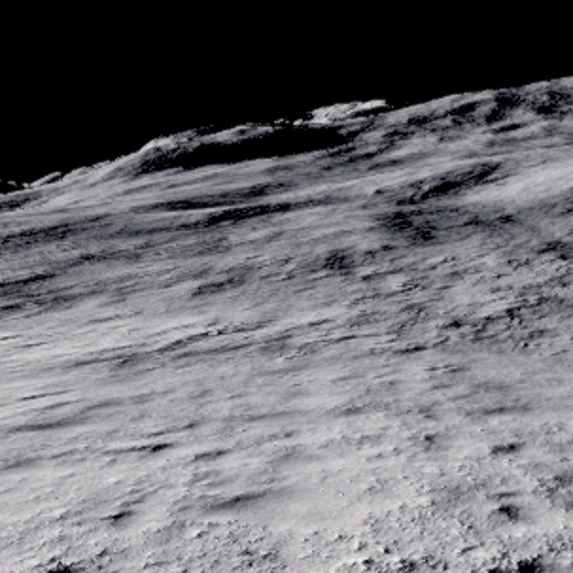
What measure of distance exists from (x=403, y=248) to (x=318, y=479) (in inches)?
1272

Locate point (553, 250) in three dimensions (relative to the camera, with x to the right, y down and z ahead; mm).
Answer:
(13772, -1574, 33898)

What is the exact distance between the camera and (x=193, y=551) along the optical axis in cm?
538

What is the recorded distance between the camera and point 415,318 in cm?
2197

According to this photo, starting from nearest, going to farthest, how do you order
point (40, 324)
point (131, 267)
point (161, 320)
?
point (161, 320)
point (40, 324)
point (131, 267)

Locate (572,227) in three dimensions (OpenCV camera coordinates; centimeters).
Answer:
(1774, -329, 4113)

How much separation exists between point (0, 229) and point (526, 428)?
236 ft

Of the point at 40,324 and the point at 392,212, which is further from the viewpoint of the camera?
the point at 392,212

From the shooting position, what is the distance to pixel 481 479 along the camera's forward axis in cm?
712

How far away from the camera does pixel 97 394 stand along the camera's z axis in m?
13.6

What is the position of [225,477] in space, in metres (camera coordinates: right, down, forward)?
(-0.79, 2.48, 7.49)

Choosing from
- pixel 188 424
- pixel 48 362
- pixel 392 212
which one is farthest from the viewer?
pixel 392 212

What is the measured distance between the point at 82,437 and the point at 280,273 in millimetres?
25591

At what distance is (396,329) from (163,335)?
27.6 ft

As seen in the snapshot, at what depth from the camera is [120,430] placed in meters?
10.3

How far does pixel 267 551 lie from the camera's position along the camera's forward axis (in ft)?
17.5

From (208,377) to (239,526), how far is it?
30.0 ft

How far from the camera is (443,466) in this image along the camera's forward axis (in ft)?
25.0

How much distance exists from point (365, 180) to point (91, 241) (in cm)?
4005

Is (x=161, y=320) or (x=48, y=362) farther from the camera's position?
(x=161, y=320)

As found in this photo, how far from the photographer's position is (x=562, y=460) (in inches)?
309

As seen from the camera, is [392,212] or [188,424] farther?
[392,212]

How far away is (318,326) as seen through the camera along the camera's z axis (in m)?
21.8
